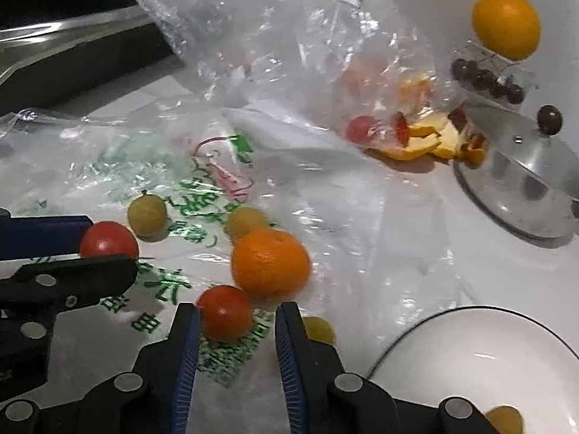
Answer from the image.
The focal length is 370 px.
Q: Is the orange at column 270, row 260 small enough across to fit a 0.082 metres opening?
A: Yes.
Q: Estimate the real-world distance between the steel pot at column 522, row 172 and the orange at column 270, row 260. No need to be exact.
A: Around 0.23 metres.
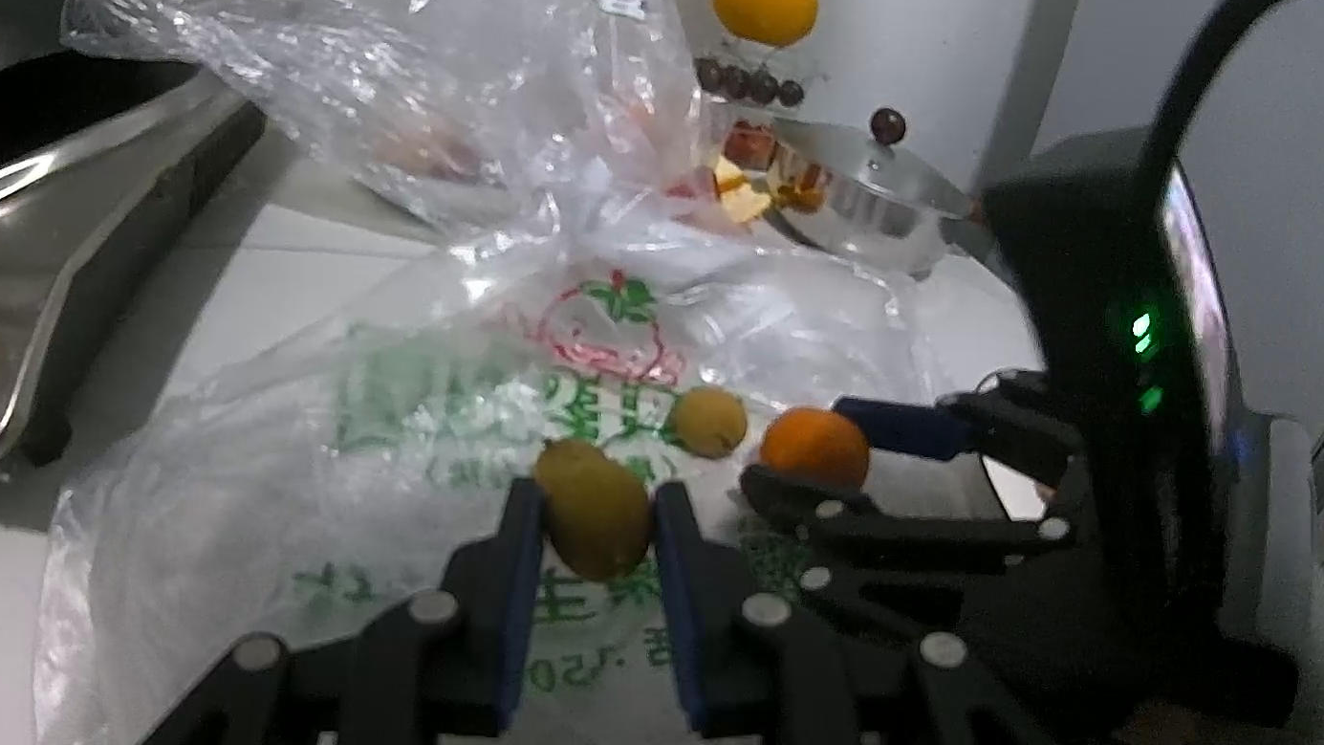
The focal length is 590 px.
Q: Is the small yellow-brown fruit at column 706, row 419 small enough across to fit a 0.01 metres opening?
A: No.
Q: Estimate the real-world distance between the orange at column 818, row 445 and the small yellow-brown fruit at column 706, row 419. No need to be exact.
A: Around 0.04 metres.
